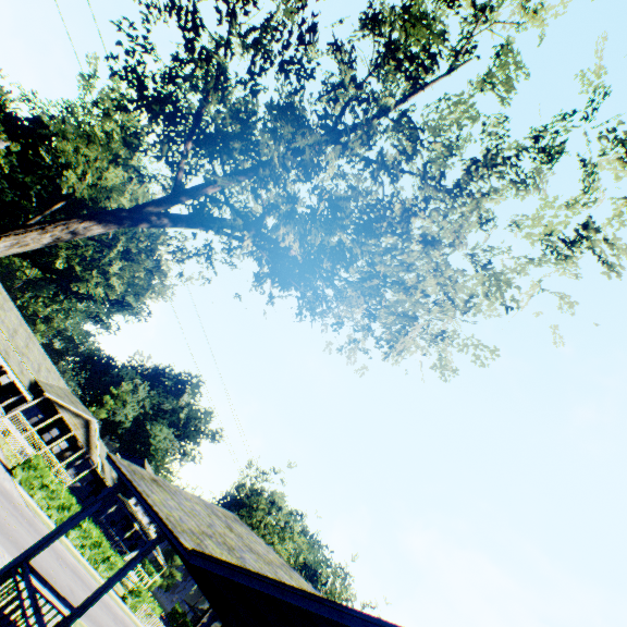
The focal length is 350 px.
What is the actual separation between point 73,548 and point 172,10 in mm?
36141

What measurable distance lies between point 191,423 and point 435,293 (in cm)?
8011

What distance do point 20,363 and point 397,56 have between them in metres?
42.2

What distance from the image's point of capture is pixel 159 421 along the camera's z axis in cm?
6647

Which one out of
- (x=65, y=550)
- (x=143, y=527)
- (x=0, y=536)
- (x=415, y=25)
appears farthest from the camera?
(x=143, y=527)

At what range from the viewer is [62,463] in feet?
118

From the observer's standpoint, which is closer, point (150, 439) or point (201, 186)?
point (201, 186)

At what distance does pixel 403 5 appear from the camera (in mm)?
8846

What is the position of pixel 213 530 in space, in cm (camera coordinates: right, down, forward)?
(-260, 570, 901)

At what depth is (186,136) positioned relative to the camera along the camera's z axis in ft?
30.7

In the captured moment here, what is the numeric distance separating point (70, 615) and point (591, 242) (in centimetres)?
1631

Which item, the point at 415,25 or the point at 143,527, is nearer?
the point at 415,25

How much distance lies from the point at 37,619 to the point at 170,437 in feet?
209

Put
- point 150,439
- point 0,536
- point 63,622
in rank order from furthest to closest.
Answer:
point 150,439 → point 0,536 → point 63,622

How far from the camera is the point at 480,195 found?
10004 mm

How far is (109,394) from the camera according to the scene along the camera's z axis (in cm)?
6280

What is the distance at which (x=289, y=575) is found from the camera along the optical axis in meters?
9.86

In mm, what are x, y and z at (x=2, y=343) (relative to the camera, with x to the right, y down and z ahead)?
(-28880, 2832, 32643)

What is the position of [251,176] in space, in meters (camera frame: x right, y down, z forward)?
(-1.63, -3.64, 9.42)

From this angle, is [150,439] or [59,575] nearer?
[59,575]

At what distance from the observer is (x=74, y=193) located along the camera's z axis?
2921 cm

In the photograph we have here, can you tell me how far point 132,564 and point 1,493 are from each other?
16343mm

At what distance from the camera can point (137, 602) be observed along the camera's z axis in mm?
33539
